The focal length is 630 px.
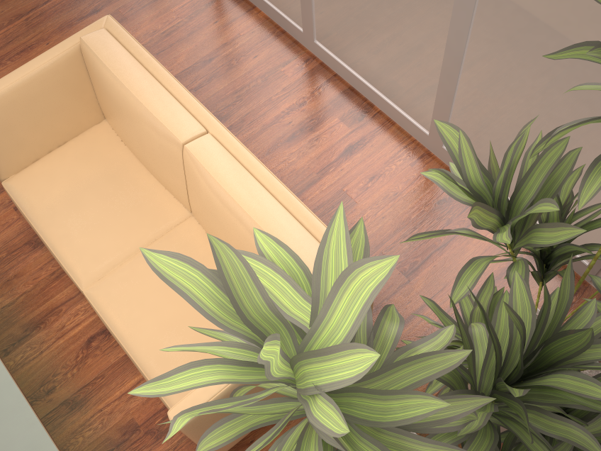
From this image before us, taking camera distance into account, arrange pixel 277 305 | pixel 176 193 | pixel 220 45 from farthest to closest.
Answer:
pixel 220 45, pixel 176 193, pixel 277 305

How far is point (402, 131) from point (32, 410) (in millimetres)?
2320

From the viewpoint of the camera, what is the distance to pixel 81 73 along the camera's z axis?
2.95 metres

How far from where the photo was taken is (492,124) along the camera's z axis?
2860 millimetres

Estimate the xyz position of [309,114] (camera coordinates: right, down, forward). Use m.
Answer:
(0.05, -0.62, 3.60)

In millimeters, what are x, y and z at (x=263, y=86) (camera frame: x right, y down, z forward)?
(-217, -810, 3731)

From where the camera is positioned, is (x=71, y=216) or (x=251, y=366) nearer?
(x=251, y=366)

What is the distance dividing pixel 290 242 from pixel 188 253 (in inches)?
26.5

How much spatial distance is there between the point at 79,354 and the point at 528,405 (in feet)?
7.03

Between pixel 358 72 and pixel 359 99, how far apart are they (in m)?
0.16

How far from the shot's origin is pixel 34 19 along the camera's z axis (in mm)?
4139

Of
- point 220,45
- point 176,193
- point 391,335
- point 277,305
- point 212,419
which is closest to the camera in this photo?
point 277,305

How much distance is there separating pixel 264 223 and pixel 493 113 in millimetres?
1214

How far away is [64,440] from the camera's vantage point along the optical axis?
2758 millimetres

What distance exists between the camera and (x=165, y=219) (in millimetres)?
2841

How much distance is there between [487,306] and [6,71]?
3.27 metres

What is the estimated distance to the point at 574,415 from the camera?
6.33 feet

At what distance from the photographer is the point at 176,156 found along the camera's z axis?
2.59m

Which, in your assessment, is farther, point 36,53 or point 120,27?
point 36,53

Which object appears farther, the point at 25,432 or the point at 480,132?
the point at 480,132

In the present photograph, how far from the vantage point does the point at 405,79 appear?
3196mm

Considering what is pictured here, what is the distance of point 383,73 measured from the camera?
3328mm

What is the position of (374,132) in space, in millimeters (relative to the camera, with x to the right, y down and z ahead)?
(409, -512, 3511)
